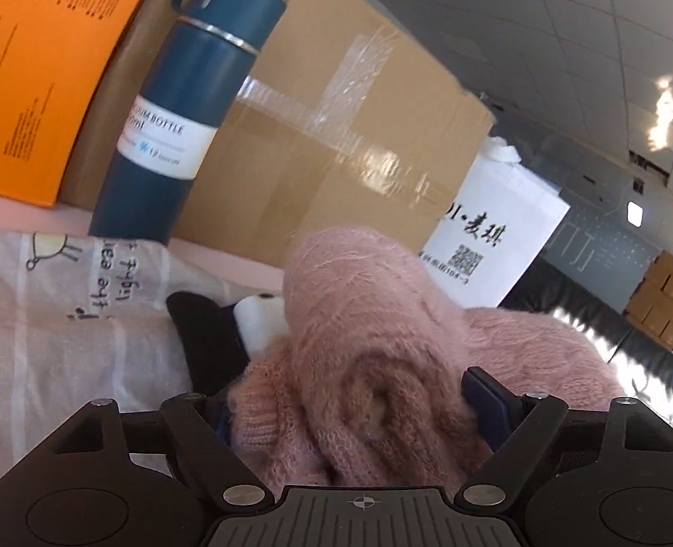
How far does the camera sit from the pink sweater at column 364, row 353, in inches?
5
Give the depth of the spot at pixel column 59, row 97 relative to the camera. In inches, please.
9
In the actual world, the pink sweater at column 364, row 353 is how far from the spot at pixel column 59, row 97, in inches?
12
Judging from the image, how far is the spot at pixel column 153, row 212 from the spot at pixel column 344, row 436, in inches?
8
